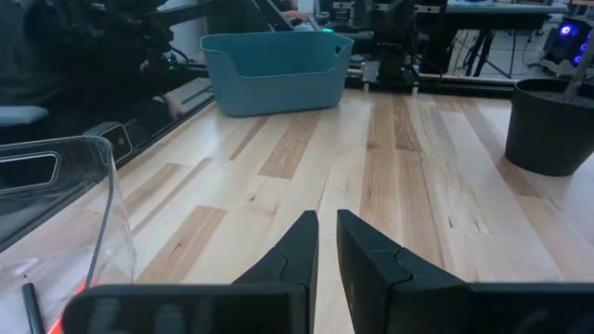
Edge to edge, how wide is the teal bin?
245 mm
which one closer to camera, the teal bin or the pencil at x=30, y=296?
The pencil
